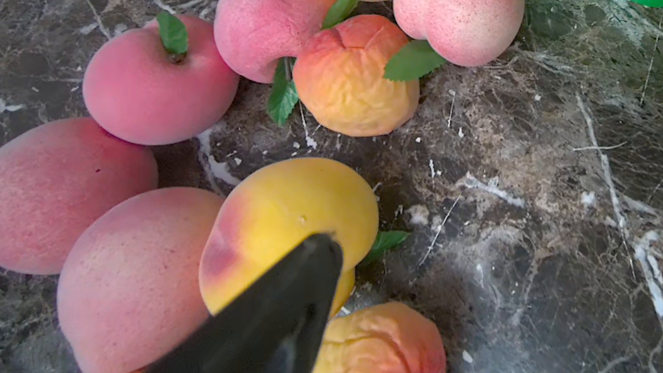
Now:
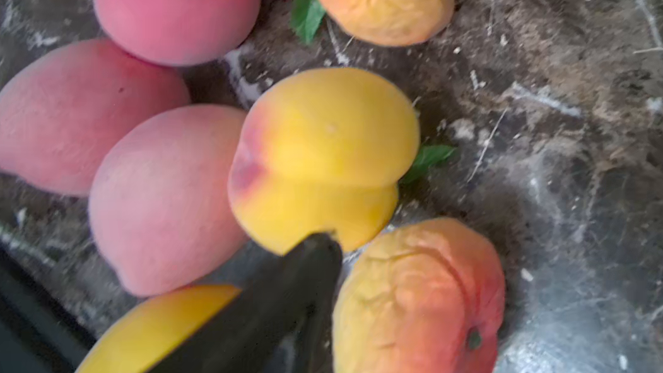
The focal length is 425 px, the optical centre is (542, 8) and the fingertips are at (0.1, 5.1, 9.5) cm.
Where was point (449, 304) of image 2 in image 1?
out of view
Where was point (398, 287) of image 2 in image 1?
[350, 369]
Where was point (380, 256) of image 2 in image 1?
[336, 339]
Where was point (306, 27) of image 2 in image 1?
[279, 111]
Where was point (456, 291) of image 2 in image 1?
out of view
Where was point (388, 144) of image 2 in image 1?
[351, 232]
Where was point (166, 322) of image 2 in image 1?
out of view
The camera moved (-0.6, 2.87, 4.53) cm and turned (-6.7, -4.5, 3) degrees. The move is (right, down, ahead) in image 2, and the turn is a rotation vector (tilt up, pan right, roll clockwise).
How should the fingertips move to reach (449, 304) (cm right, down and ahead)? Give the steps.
Same point in image 1: out of view, so can't triangulate
Estimated depth: about 16.7 cm
Right of the camera: about -3.7 cm
Down from the camera: about 10.8 cm
Offset = (right, down, depth) - fingertips = (-3.7, 10.8, 16.7) - (0.1, 5.1, 9.5) = (-3.8, 5.7, 7.2) cm
Is that point where the fingertips would close? no
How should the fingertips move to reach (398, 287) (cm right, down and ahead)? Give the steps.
Same point in image 1: (350, 369)
Lens distortion: small, but non-square pixels can throw off triangulation
Estimated depth: about 16.8 cm
Right of the camera: about -5.7 cm
Down from the camera: about 10.3 cm
Offset = (right, down, depth) - fingertips = (-5.7, 10.3, 16.8) - (0.1, 5.1, 9.5) = (-5.8, 5.2, 7.3) cm
Is that point where the fingertips would close? no
